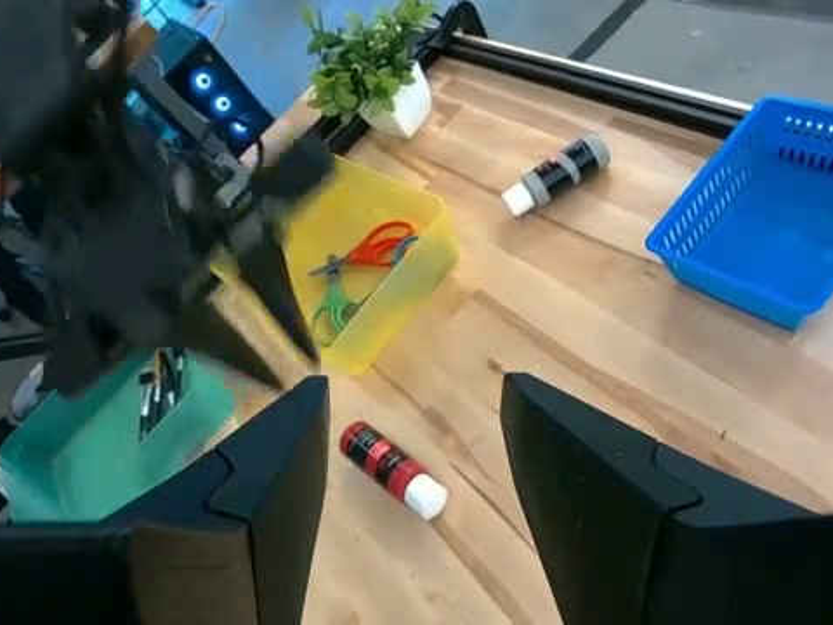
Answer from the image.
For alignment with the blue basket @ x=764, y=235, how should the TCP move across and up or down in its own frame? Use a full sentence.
To center the blue basket @ x=764, y=235 on the tool axis, the gripper moves 28 centimeters right and 4 centimeters down.
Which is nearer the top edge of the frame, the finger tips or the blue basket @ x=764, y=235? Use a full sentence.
The blue basket @ x=764, y=235 is nearer the top of the frame than the finger tips.
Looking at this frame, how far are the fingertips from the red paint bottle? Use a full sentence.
The separation between the fingertips and the red paint bottle measures 36 centimeters.
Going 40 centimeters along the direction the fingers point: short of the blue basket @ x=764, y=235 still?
No.
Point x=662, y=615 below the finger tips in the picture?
Yes.
